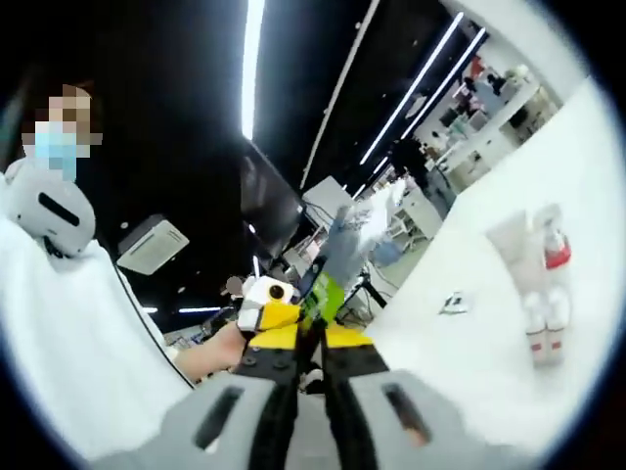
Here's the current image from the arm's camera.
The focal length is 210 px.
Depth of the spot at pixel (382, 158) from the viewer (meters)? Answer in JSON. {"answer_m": 4.932}
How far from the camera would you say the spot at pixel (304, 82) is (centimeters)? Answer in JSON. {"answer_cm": 211.8}
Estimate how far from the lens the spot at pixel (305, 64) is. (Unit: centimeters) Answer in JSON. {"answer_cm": 184.4}
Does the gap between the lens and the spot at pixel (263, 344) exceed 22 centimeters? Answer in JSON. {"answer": false}
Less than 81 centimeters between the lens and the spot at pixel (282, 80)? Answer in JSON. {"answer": false}
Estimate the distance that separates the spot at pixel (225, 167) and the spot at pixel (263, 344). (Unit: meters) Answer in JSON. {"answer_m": 2.785}
